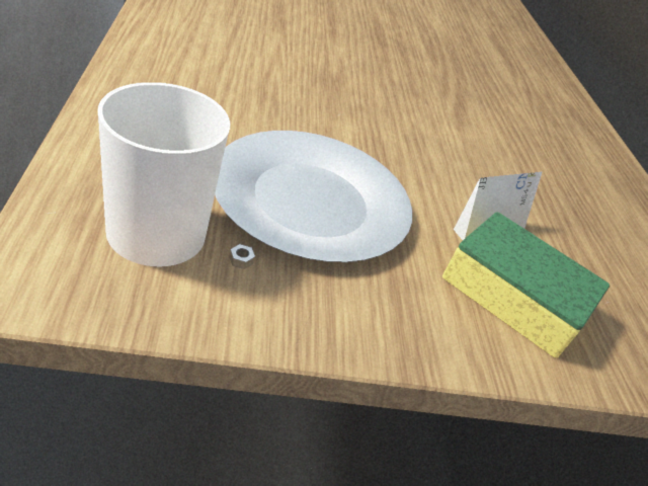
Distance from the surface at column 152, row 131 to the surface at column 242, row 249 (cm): 10.7
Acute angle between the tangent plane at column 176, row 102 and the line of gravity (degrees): 3
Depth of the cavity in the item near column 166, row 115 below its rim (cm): 9.8
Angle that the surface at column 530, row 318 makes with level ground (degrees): 90
